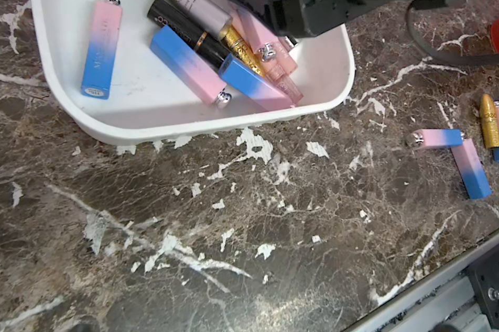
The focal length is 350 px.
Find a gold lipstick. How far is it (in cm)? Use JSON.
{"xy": [488, 110], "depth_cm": 48.5}
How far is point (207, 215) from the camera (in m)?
0.294
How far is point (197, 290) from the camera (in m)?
0.276
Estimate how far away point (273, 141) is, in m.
0.341
